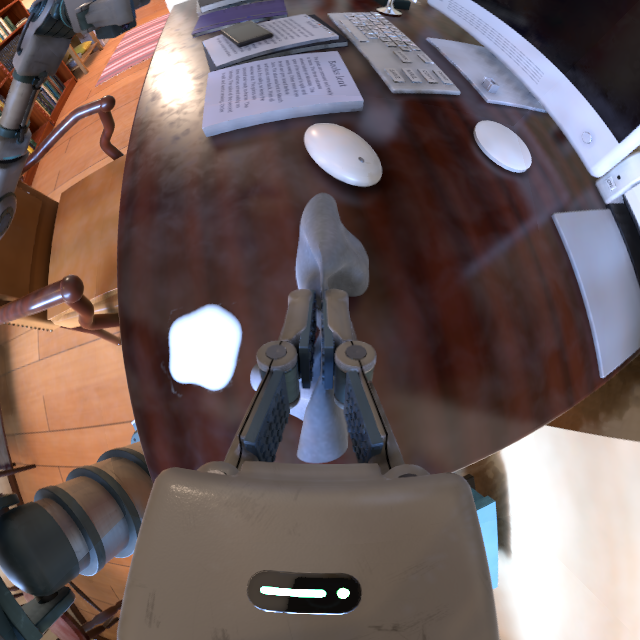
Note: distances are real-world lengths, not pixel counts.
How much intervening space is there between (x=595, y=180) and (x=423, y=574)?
59.4cm

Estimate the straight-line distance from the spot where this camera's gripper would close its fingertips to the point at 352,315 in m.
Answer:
0.117

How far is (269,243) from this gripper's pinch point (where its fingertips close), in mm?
154

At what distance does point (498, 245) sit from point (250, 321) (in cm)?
26.8

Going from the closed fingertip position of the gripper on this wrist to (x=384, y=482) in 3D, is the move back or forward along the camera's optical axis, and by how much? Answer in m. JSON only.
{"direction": "back", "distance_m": 0.085}

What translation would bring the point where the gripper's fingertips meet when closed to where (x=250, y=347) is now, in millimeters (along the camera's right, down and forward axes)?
(-60, 21, 110)

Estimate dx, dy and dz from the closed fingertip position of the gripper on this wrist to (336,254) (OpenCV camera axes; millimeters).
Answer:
(9, -36, 6)

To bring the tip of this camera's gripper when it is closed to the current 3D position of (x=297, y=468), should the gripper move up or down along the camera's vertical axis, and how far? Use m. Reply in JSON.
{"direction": "down", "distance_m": 0.031}

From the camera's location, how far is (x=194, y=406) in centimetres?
23.7

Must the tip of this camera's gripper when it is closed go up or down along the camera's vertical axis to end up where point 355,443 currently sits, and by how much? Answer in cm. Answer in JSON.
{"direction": "down", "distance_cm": 3.9}

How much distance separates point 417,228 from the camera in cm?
26.4

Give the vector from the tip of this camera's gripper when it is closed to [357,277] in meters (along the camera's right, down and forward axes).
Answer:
(0.025, -0.030, 0.049)

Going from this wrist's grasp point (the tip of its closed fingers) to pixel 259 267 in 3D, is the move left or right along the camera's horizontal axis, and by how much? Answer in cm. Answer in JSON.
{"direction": "left", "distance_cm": 5.5}

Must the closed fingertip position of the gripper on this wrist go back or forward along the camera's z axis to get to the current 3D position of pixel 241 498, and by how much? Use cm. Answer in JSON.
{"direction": "back", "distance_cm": 8.9}

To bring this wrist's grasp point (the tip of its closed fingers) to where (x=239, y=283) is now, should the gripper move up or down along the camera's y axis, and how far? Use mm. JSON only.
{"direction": "up", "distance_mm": 36}

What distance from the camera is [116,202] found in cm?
57.5

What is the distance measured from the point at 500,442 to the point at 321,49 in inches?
23.85

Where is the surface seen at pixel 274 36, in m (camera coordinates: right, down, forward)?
(-0.078, -0.486, 0.314)

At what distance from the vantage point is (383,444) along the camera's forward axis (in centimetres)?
7.5

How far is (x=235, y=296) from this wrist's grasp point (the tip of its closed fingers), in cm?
14.2
